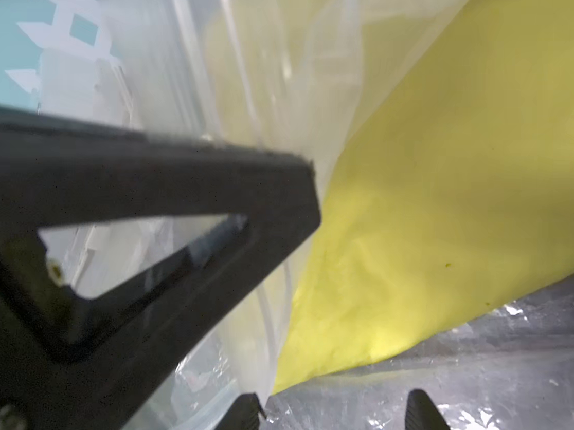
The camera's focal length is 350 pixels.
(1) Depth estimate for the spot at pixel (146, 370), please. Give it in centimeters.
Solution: 7.1 centimeters
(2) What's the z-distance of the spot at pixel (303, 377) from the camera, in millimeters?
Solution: 224 millimeters
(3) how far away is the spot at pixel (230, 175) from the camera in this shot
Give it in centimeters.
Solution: 6.8 centimeters
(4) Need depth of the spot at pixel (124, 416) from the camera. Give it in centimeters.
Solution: 7.1 centimeters
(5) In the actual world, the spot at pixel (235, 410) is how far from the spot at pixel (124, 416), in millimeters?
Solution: 25 millimeters
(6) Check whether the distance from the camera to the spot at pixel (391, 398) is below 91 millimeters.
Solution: Nope
